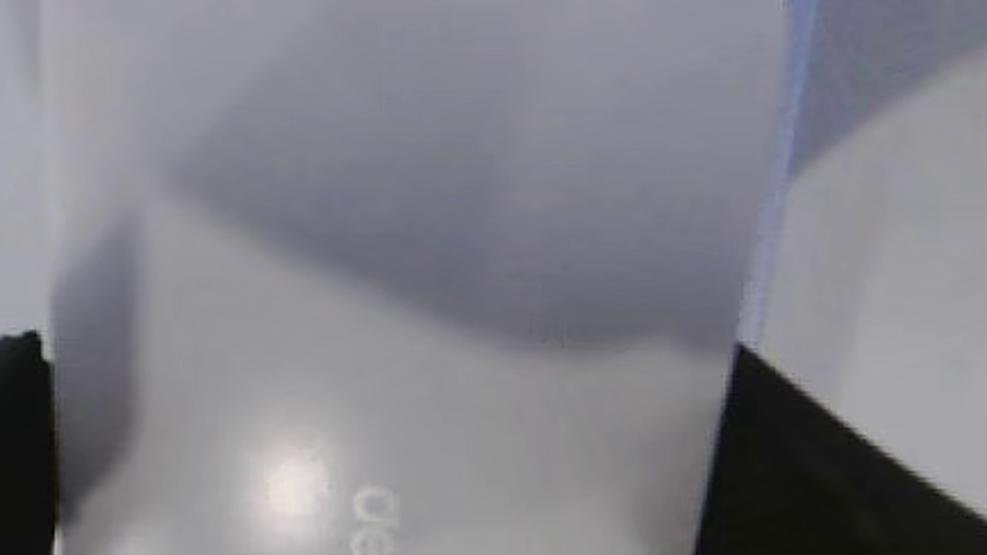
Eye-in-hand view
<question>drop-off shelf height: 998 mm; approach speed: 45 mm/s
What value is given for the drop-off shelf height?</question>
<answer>998 mm</answer>
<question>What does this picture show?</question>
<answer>It is a blurry close-up of a smooth, pale grey surface with shadows, a bright spot of glare and some faint lettering near the bottom, with black areas at either side.</answer>
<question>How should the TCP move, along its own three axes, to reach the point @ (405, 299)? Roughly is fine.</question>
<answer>Right: 0 cm / up: 2 cm / back: 1 cm</answer>
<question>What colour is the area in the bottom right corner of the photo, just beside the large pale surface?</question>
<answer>It is black.</answer>
